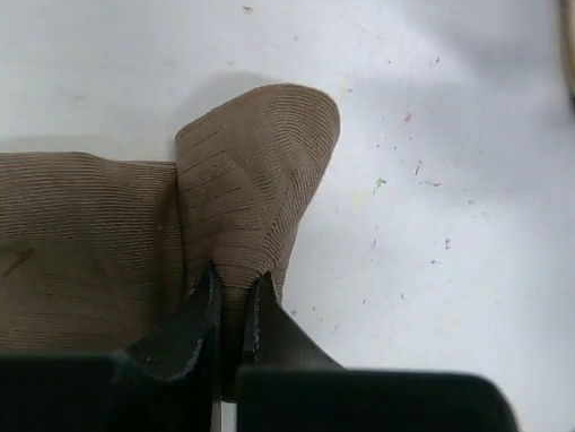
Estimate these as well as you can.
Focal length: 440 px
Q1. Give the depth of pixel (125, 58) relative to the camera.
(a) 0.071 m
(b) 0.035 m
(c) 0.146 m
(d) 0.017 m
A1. (c)

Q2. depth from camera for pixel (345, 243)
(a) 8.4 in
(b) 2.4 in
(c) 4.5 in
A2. (a)

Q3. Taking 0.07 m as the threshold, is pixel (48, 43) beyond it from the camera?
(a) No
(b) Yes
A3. (b)

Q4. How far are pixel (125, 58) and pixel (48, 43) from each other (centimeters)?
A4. 2.4 cm.

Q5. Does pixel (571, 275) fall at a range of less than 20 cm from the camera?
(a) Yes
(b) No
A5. (b)

